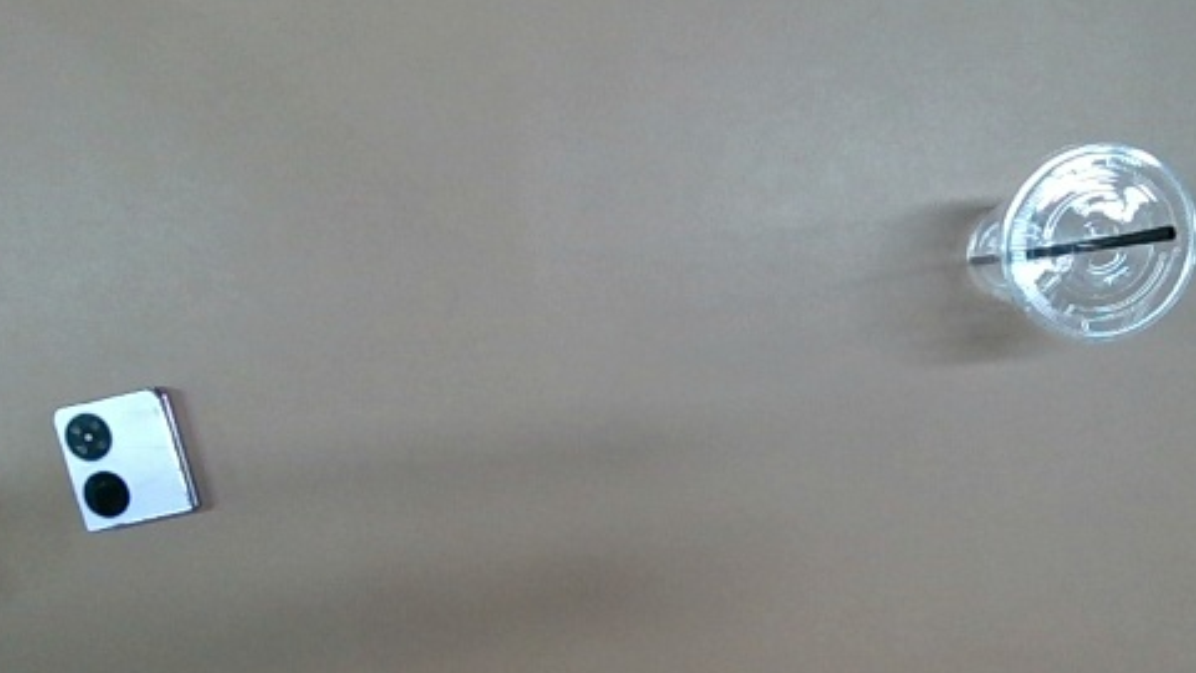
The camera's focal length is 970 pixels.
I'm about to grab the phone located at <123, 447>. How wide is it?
~0.08 m

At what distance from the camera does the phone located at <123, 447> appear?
~0.64 m

